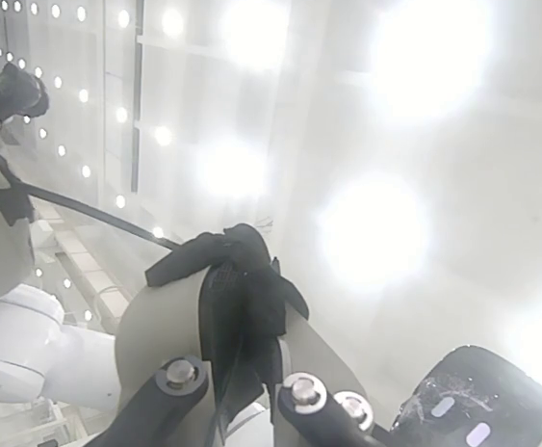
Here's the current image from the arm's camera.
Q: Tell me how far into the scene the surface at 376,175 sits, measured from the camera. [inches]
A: about 176.3 inches
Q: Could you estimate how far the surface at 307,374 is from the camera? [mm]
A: about 87 millimetres
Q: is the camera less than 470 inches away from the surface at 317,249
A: yes
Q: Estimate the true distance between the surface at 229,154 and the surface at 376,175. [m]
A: about 1.902 metres
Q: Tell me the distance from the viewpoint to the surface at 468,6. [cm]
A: about 391.8 centimetres
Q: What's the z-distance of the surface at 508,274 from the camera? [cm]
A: about 391.9 centimetres
